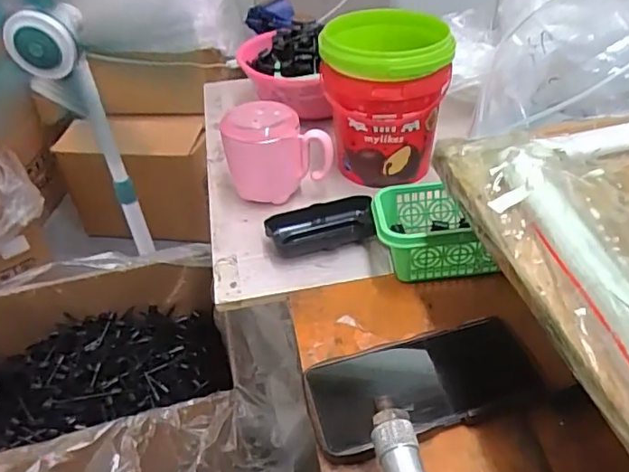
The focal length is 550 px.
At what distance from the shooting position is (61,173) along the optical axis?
5.628 feet

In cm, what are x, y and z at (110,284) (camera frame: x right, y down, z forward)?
(-34.0, 8.3, 95.8)

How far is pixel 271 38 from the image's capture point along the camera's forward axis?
2.553 ft

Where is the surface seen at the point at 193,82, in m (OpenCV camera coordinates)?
(-0.266, -0.341, 1.276)

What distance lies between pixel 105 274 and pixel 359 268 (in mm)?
589

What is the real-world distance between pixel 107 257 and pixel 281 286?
2.012 ft

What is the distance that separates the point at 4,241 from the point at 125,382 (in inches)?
24.87

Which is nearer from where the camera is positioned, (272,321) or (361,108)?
(361,108)

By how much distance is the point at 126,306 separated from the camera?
988 mm

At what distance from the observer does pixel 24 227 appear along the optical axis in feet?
4.402

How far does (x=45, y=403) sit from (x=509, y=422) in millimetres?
726

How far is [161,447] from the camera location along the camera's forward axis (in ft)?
2.319

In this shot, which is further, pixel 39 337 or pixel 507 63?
pixel 39 337

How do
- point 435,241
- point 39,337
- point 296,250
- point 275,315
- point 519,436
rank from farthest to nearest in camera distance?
point 39,337 → point 275,315 → point 296,250 → point 435,241 → point 519,436

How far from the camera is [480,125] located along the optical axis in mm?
494

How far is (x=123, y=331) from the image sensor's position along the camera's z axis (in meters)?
0.943

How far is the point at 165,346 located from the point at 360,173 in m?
0.503

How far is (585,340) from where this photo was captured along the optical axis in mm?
248

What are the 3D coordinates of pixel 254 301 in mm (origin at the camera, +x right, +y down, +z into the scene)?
(-53, 59, 497)

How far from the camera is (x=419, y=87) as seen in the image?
0.533 metres

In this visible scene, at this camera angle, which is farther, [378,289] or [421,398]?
[378,289]

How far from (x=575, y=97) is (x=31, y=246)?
133.6cm

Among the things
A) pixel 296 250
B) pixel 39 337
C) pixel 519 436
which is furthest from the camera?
pixel 39 337
